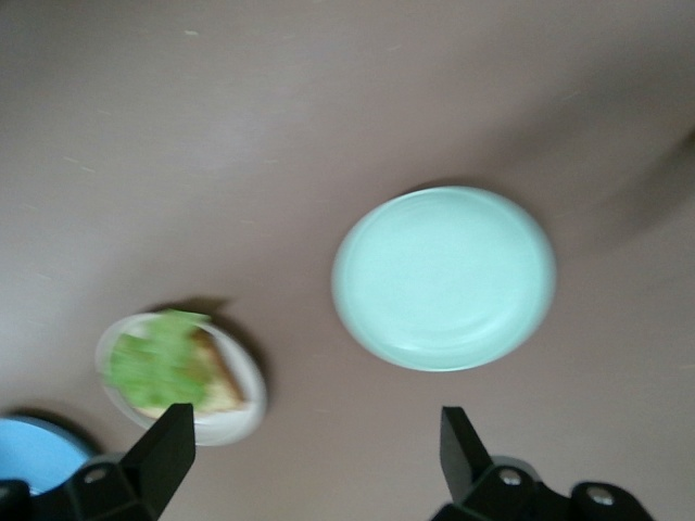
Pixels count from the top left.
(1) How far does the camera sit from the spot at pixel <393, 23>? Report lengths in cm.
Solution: 33.7
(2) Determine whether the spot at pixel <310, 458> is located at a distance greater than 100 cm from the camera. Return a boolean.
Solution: false
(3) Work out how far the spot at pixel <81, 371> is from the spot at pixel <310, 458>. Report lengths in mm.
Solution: 326
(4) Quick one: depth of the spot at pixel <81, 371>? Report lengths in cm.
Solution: 55.4
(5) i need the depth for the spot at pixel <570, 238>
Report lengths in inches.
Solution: 15.5
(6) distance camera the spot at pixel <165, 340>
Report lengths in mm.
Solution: 463
